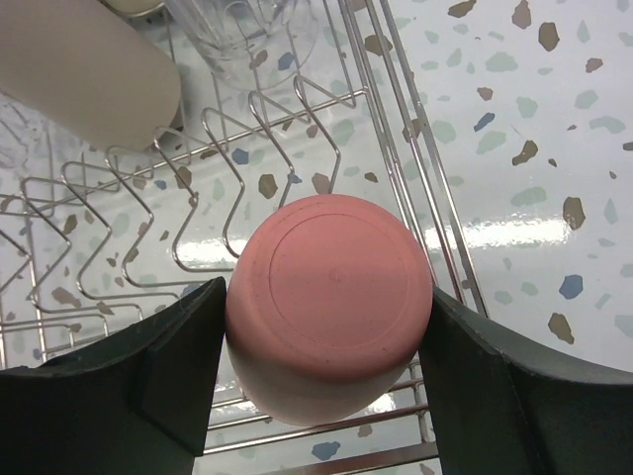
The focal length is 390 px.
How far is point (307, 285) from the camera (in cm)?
10.2
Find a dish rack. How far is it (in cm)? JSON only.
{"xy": [111, 235], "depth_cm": 31.3}
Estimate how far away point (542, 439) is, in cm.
6.3
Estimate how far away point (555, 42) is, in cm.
25.3
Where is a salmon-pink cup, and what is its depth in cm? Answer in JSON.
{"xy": [328, 299], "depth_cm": 10.1}
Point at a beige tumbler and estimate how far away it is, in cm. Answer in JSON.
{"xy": [75, 63], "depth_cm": 20.9}
